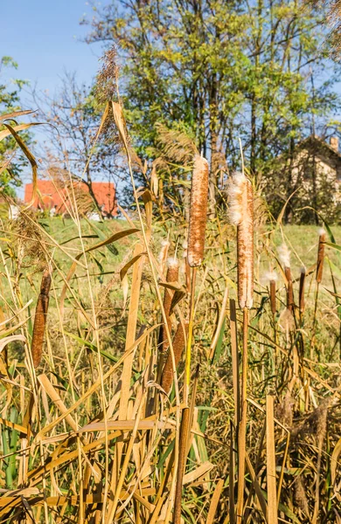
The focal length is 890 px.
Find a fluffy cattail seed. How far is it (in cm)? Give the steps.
Pixel: (244, 234)
Opposite edges: (240, 173), (249, 307)
Size in the image = √((249 − 240)² + (307 − 173)²) = 134 px
True size ≈ 19.0 cm
Depth = focal length × true size ÷ size in the image = 890 × 19.0 ÷ 134 = 126.2 cm
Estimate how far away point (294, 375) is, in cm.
180.4
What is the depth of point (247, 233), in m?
1.257
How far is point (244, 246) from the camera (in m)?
1.256
